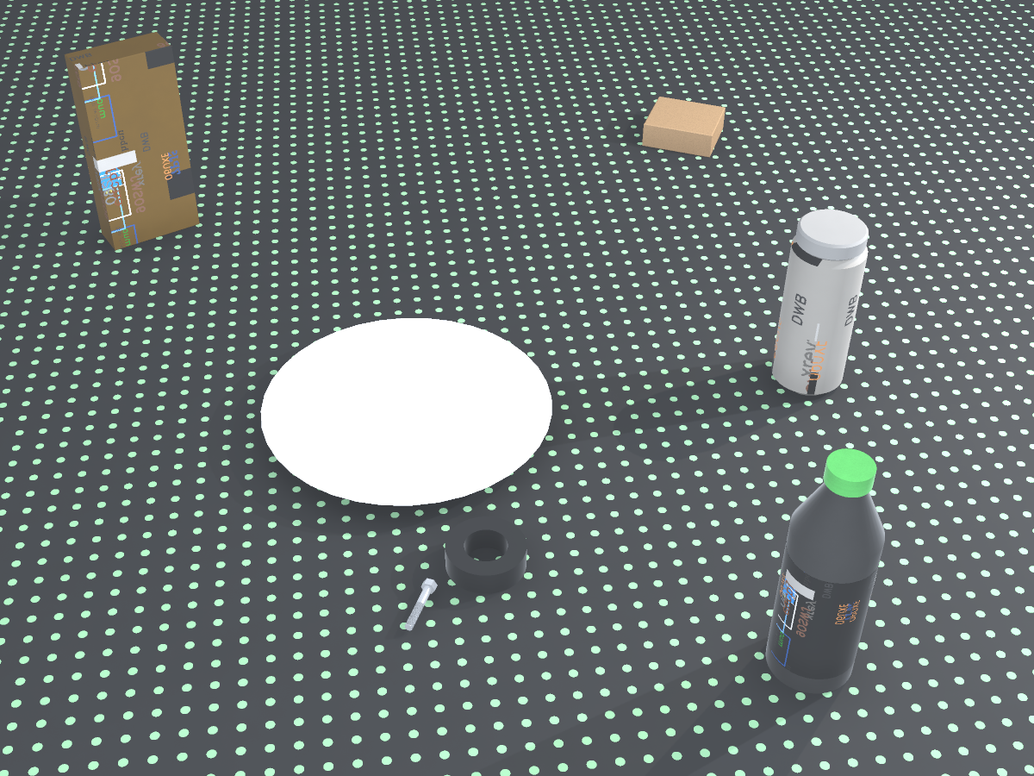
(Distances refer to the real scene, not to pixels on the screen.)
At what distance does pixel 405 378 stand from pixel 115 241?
1.145 ft

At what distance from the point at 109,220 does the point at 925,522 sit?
2.574 feet

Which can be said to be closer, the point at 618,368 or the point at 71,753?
the point at 71,753

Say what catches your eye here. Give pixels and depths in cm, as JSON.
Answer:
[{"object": "plate", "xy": [406, 411], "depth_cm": 115.8}, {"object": "bottle", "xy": [826, 578], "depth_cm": 87.4}]

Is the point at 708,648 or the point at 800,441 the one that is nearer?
the point at 708,648

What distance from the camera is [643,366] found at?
121.5 cm

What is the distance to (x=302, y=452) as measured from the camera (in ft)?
3.626

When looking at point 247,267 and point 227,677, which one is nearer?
point 227,677

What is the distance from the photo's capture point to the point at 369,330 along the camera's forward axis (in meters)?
1.222

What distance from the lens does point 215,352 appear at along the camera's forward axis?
1224mm

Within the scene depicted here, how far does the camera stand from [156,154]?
51.64 inches

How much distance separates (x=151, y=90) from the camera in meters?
1.273

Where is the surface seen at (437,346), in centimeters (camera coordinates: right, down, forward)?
(-6.9, -3.6, 121.5)

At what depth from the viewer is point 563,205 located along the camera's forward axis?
141.5 centimetres

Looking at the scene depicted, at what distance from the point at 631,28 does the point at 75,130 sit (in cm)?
67.7

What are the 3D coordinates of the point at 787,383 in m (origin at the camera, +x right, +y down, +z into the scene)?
(0.228, -0.004, 1.181)

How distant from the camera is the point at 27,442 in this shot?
44.47 inches

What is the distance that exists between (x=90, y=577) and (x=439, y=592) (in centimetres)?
25.3
